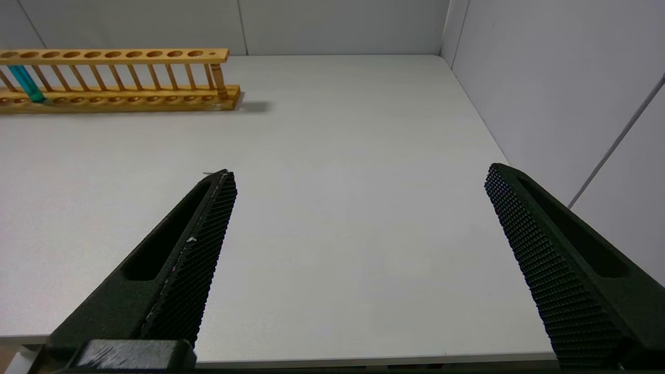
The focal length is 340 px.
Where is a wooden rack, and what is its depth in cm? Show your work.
Location: (130, 96)
Edges: (119, 49), (120, 111)
Apparent size = √((120 − 119)² + (111 − 49)²) = 62 px
True size ≈ 9.4 cm
Distance = focal length × true size / apparent size = 340 × 9.4 / 62 = 51.5 cm
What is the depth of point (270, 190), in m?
0.406
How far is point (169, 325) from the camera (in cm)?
6.7
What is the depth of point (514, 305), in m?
0.307
